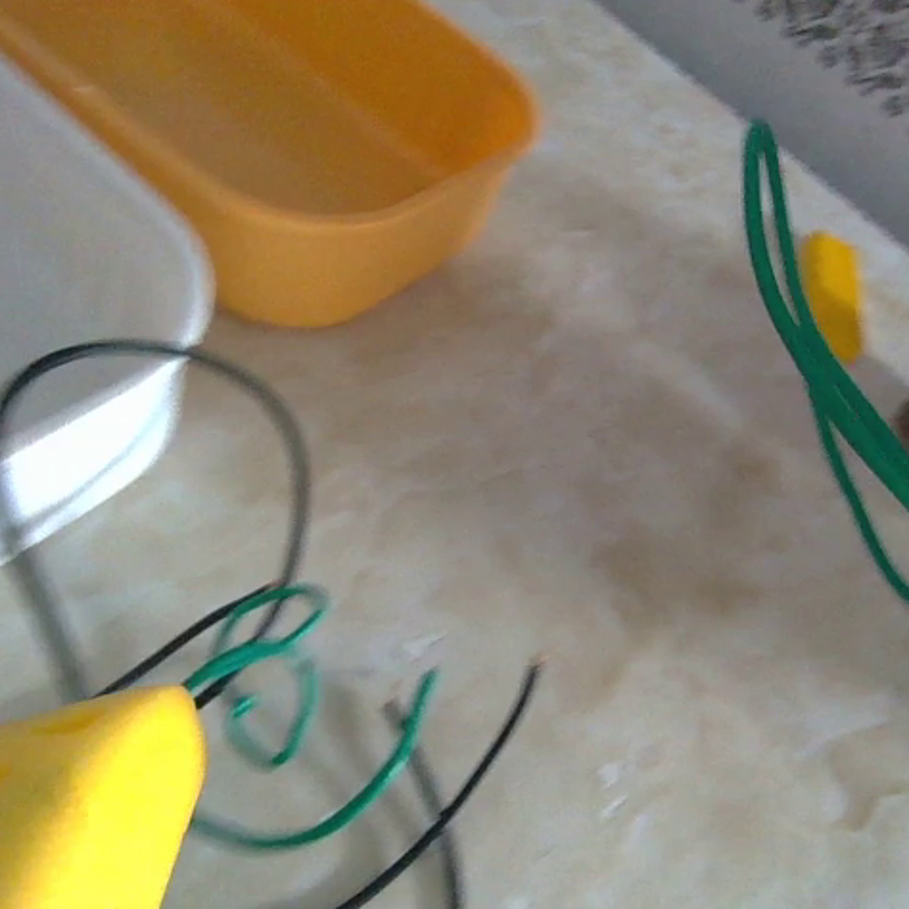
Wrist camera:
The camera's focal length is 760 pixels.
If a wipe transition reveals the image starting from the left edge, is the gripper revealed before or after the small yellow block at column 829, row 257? before
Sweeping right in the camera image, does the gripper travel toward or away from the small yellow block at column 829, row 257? toward
